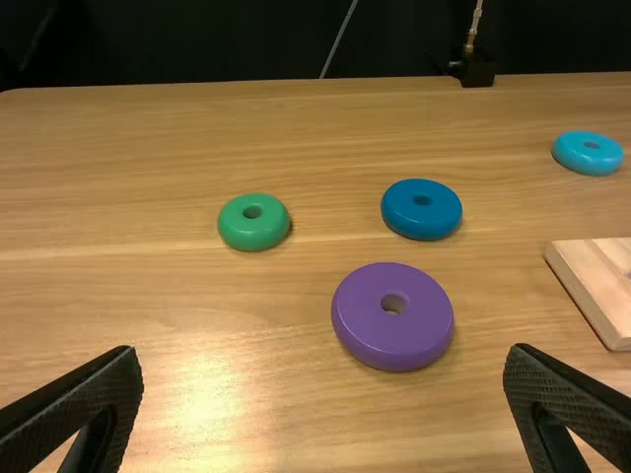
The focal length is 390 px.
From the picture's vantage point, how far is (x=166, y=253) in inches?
11.91

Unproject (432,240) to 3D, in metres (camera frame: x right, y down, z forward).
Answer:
(0.092, 0.005, 0.313)

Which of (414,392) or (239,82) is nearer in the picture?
(414,392)

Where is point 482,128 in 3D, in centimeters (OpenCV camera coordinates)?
(19.6, -12.7, 45.9)

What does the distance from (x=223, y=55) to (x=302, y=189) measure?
0.336 m

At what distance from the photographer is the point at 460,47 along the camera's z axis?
0.572 meters

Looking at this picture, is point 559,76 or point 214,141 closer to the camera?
point 214,141

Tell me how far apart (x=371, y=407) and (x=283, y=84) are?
1.566 ft

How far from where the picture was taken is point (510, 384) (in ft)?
0.261

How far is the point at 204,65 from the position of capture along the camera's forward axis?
58.3 centimetres

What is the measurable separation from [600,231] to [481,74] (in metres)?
0.314

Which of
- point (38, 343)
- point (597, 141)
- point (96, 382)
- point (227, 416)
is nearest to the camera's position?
point (96, 382)

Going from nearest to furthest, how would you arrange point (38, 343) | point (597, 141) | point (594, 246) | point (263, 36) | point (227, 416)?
point (227, 416)
point (38, 343)
point (594, 246)
point (597, 141)
point (263, 36)

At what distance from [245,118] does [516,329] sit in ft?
1.242

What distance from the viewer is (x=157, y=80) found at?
1.944 feet

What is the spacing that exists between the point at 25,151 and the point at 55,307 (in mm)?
255

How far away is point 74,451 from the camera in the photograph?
6.5 centimetres

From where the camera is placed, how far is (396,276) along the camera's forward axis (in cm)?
25.8

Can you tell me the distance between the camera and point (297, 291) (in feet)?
0.901

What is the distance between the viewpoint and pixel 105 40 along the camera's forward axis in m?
0.559

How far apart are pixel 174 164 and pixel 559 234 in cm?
36.8

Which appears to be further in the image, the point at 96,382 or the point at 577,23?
the point at 577,23

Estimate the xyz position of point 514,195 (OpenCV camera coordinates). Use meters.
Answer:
(0.183, -0.037, 0.360)
